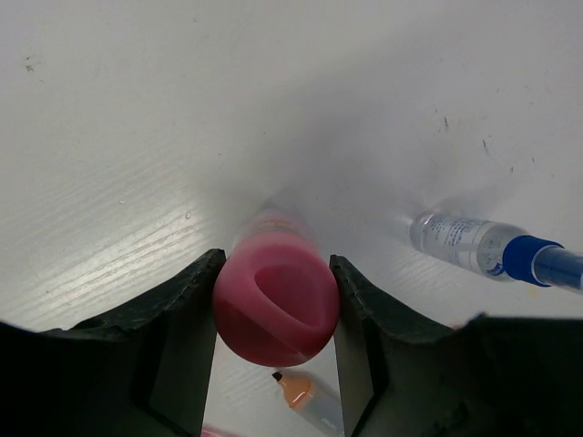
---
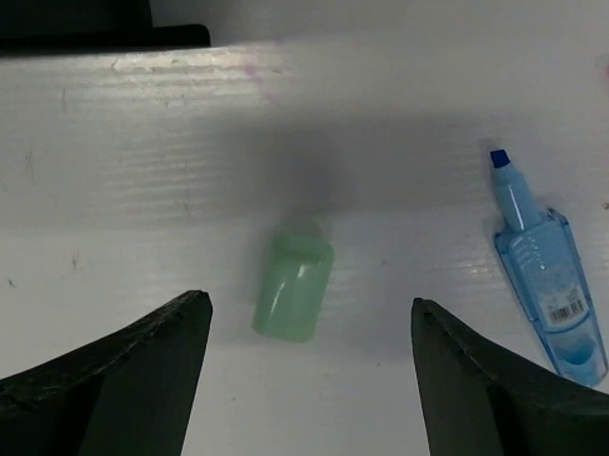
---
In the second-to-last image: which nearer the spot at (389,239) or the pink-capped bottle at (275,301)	The pink-capped bottle at (275,301).
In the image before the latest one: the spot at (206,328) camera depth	4.6 inches.
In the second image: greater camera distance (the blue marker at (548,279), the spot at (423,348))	The blue marker at (548,279).
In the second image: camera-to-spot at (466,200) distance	7.2 inches.
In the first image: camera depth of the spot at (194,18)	9.0 inches.
